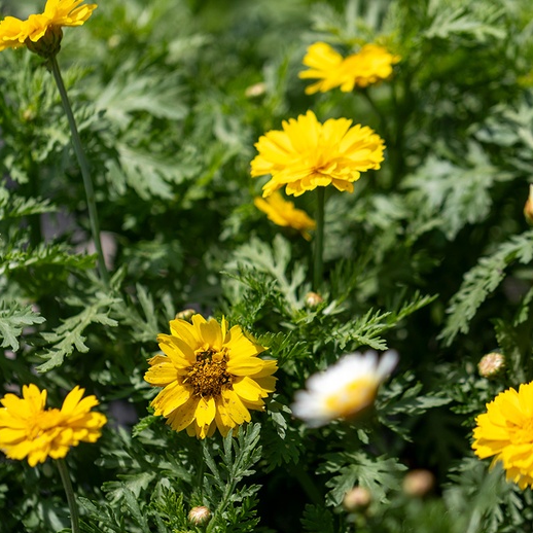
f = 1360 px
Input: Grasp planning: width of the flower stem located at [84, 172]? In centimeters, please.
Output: 0.3
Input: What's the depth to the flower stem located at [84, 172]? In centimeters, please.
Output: 55.0
